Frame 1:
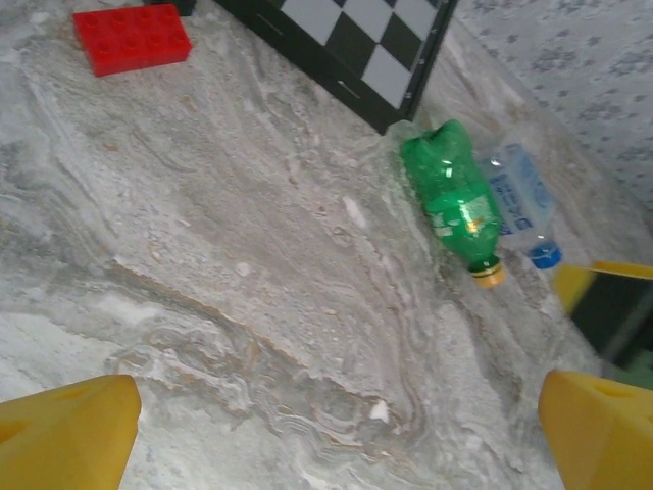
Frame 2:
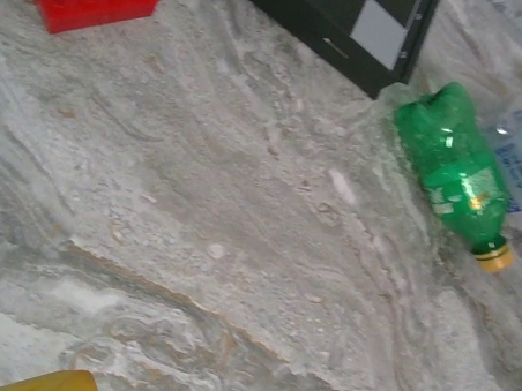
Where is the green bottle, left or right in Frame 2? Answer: right
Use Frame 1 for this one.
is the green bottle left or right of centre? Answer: right
